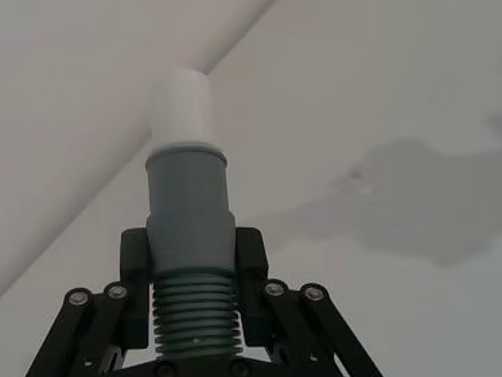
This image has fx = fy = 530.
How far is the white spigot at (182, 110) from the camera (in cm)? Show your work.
Actual size: about 1.9 cm
Edge pixels: (150, 112), (212, 109)
Apparent size = sqrt((212 - 150)^2 + (112 - 109)^2) = 62 px
Distance from the camera = focal length * actual size / apparent size = 530 * 1.9 / 62 = 16.2 cm
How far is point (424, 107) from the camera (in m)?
0.400
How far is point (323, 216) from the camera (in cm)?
35.0
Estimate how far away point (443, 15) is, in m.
0.471
